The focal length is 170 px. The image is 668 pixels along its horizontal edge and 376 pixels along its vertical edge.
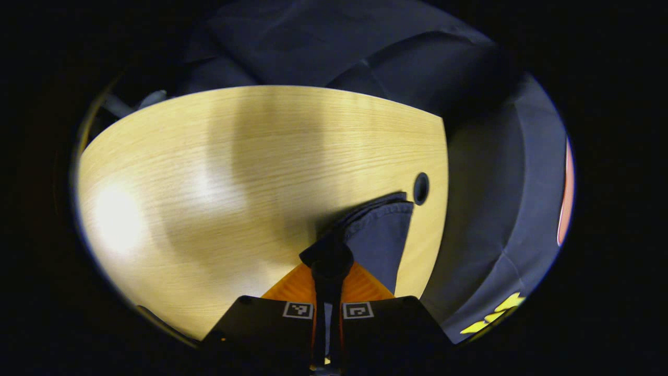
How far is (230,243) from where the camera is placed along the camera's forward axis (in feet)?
0.39

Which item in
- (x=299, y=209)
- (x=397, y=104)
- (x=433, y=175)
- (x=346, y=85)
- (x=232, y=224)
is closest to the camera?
(x=232, y=224)

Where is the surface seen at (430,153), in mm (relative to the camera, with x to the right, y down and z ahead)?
(185, -82, 273)

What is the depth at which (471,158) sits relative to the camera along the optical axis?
254mm

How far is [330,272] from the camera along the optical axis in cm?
10.2

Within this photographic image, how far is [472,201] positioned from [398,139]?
0.24 metres

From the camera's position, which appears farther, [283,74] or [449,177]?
[283,74]

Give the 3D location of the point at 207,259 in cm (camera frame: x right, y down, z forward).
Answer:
(-11.3, 6.8, 10.5)

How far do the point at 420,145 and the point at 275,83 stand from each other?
58.9cm

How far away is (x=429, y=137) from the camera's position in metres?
0.27

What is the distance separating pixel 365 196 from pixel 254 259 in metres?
0.14

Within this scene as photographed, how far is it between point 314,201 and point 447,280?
49.7 centimetres

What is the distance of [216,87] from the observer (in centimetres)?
48.3

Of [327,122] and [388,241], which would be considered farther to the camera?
[388,241]

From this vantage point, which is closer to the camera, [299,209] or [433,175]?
[299,209]

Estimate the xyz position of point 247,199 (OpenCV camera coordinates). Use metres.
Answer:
(-0.071, 0.008, 0.123)

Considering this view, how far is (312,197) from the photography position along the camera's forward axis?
156 mm

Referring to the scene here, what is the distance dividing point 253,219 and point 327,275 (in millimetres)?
79

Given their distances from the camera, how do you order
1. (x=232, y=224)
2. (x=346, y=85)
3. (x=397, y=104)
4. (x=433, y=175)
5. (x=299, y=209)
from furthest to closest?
(x=346, y=85) → (x=433, y=175) → (x=397, y=104) → (x=299, y=209) → (x=232, y=224)

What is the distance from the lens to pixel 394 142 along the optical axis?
21.0cm

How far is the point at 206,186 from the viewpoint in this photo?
103mm

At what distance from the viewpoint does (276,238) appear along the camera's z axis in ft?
0.46

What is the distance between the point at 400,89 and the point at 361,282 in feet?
1.55
